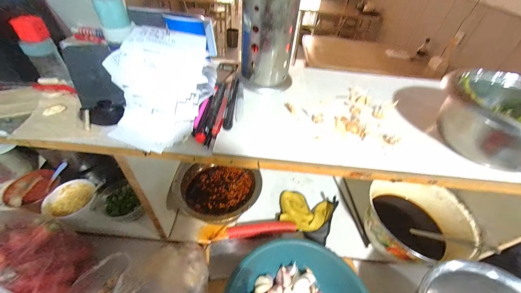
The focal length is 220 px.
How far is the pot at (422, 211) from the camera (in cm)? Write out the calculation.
Endpoints: (363, 219), (481, 231)
True span ≈ 30.7 cm
Span in pixels = √((481 - 363)² + (231 - 219)²) = 119 px
Depth = focal length × true span / span in pixels = 220 × 30.7 / 119 = 56.8 cm
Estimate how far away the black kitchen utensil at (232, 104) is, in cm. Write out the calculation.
Endpoints: (237, 78), (226, 130)
True span ≈ 9.6 cm
Span in pixels = √((237 - 226)² + (130 - 78)²) = 53 px
Depth = focal length × true span / span in pixels = 220 × 9.6 / 53 = 39.8 cm
